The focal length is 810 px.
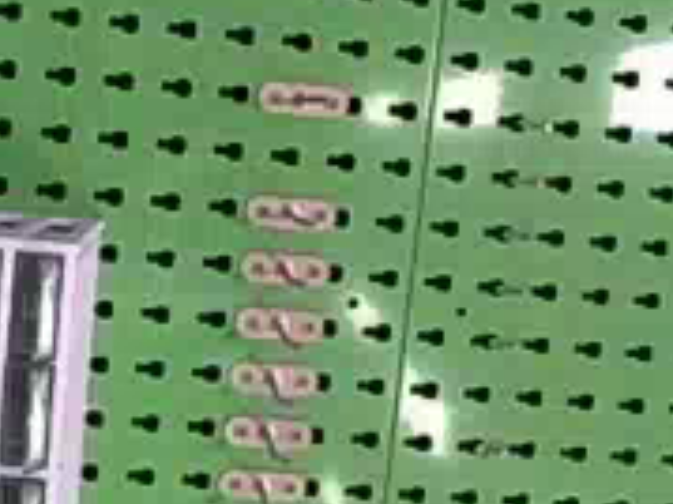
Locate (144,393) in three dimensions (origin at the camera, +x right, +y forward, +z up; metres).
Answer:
(-0.172, 0.718, -0.125)

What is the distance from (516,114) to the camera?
738mm

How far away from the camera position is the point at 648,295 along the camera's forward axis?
80.6cm

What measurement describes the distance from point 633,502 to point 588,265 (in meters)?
0.233

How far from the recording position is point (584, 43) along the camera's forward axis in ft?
2.416

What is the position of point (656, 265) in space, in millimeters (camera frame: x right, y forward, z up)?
(290, 782, -10)

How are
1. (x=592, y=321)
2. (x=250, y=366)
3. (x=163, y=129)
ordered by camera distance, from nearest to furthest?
(x=163, y=129) < (x=250, y=366) < (x=592, y=321)

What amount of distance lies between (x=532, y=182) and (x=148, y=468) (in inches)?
16.99

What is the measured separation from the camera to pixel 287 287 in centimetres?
72.5

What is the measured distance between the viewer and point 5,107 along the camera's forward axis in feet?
2.158

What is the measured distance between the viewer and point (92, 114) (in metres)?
0.672

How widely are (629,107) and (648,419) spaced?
11.49 inches

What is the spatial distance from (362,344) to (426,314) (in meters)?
0.064

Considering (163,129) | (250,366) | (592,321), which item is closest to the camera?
(163,129)

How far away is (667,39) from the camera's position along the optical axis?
74.8cm

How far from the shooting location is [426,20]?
2.325ft

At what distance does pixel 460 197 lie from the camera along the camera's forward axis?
73.9 cm

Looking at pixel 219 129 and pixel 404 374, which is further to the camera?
pixel 404 374

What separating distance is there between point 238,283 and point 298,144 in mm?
134

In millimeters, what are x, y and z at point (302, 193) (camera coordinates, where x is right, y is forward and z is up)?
(-31, 714, 52)

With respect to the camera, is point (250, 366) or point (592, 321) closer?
point (250, 366)

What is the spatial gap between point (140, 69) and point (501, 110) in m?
0.319

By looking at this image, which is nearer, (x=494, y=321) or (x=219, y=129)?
(x=219, y=129)
